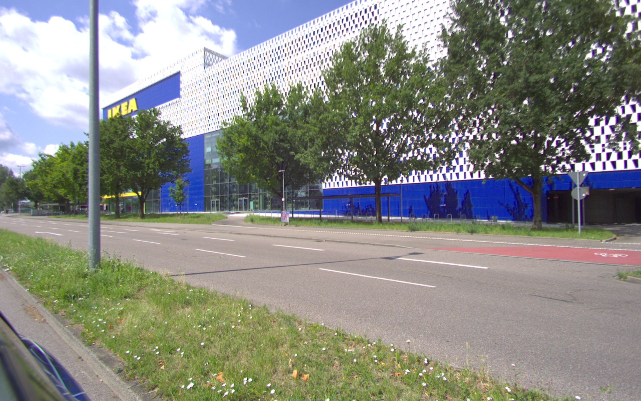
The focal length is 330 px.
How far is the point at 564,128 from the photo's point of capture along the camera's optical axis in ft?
52.6

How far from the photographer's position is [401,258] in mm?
10782

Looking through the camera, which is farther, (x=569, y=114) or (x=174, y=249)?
(x=569, y=114)

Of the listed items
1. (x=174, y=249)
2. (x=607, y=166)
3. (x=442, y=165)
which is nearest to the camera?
(x=174, y=249)

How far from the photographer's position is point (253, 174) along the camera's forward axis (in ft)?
118

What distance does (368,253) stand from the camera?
40.4 ft

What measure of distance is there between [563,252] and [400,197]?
28.5m

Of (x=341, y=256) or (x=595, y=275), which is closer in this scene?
(x=595, y=275)

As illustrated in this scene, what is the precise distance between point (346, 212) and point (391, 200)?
22.2ft

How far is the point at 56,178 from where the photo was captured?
54515 millimetres

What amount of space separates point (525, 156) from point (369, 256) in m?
14.6

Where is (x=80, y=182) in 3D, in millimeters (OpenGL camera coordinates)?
(-33955, 2403, -48243)

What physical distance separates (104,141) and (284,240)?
37084mm

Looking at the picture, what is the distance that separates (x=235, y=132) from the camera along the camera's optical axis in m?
34.0

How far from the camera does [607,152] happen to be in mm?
28935

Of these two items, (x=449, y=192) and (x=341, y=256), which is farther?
(x=449, y=192)

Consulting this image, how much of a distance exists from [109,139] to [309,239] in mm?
35466

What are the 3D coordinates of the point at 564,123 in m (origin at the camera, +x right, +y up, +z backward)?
(11.95, 3.53, -15.98)

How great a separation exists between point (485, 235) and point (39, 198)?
95650 mm

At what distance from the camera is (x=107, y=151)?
142 feet

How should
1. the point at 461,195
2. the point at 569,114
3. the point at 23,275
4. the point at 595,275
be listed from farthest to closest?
the point at 461,195
the point at 569,114
the point at 595,275
the point at 23,275

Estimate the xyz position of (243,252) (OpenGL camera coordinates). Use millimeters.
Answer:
(-2558, -1840, -11826)

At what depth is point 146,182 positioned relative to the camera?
147 ft
